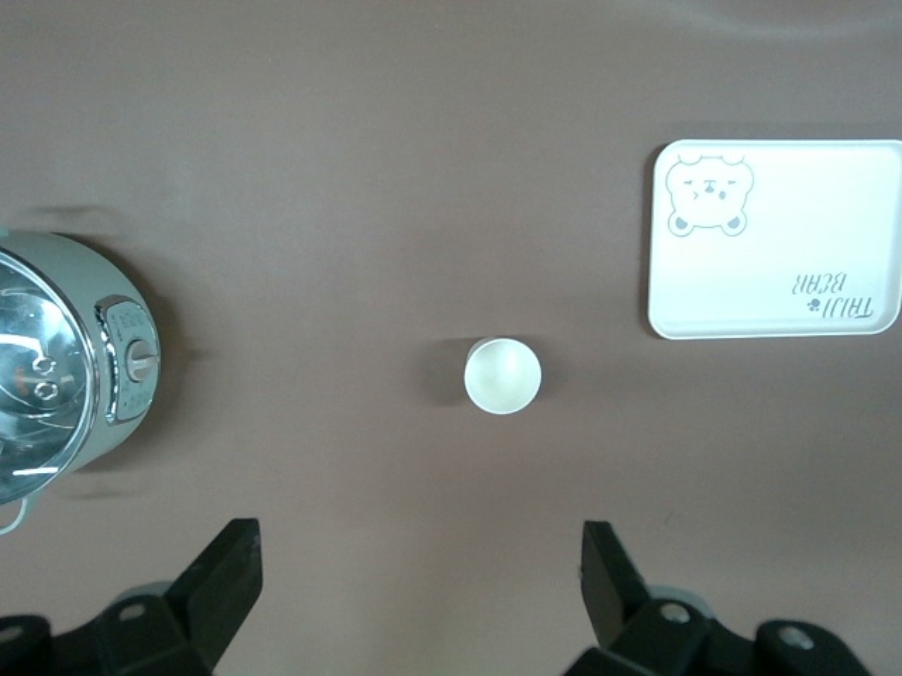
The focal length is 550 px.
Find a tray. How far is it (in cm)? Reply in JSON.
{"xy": [774, 240], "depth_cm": 62.6}
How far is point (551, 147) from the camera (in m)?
0.594
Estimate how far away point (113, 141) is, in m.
0.563
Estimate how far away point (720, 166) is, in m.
0.607
